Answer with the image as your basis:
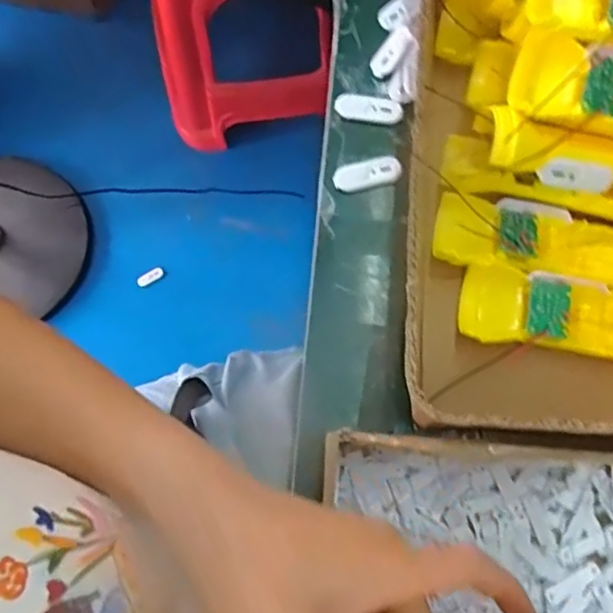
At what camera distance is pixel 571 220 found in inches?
15.80

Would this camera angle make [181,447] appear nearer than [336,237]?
Yes

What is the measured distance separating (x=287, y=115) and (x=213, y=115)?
142mm

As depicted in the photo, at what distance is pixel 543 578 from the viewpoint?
14.64 inches

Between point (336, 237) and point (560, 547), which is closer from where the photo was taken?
point (560, 547)

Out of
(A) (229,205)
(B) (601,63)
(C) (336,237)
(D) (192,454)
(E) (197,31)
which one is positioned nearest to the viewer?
(D) (192,454)

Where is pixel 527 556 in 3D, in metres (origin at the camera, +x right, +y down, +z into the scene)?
(0.135, 0.153, 0.373)

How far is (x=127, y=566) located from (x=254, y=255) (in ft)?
3.223

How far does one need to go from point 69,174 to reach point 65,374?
3.749ft

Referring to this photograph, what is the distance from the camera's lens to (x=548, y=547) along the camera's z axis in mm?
378

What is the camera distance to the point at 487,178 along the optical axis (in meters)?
0.404

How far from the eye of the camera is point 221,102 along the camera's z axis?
1.168 meters

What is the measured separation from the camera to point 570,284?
0.381 meters

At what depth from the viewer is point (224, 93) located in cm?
114.1

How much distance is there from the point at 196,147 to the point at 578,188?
1.010 m

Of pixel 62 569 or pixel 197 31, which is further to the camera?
pixel 197 31

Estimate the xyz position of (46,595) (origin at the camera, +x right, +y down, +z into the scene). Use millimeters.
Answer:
(-86, 96, 212)

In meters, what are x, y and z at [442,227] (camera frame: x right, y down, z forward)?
(0.093, -0.054, 0.415)

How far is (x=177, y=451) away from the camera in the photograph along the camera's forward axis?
293mm

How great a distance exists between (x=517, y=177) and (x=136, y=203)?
2.798 feet

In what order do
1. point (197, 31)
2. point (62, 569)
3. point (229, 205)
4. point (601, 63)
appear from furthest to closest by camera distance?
point (229, 205), point (197, 31), point (601, 63), point (62, 569)

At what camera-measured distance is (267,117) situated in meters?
1.194

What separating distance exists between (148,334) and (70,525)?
3.501 feet
